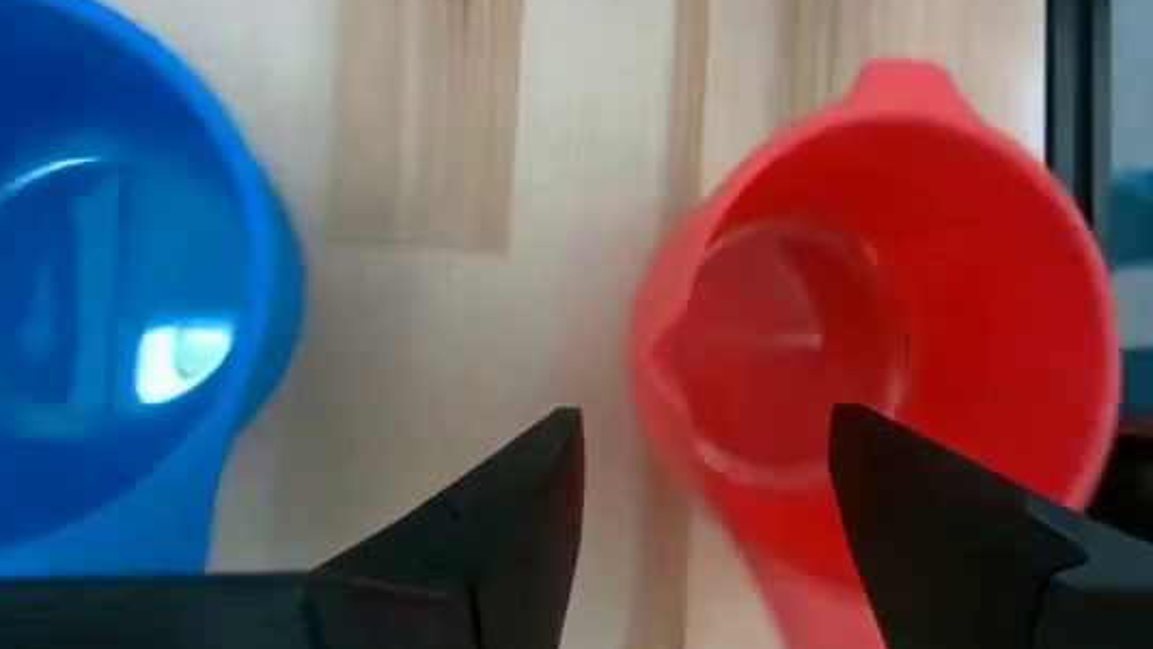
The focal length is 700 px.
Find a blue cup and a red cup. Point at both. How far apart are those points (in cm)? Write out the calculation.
Blue cup: pixel (126, 264), depth ≈ 13.2 cm
Red cup: pixel (882, 279), depth ≈ 16.5 cm
Offset across the image ≈ 15.6 cm
Depth offset = 16.5 - 13.2 = 3.3 cm
Distance = √(offset across the image² + depth offset²) = √(15.6² + 3.3²) = 15.9 cm
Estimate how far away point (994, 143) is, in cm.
11.7
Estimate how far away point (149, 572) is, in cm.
9.1
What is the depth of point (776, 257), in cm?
16.3
